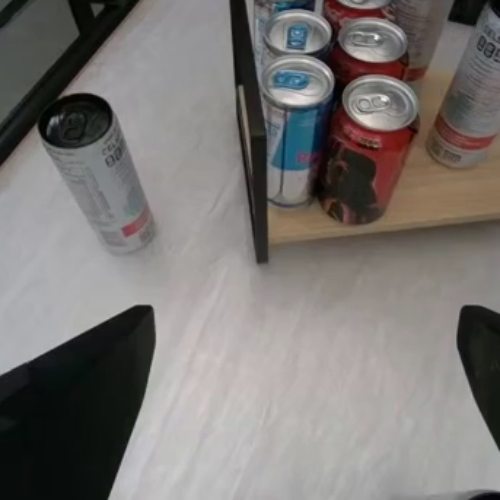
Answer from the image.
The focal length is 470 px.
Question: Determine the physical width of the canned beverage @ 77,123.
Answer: About 5.3 cm

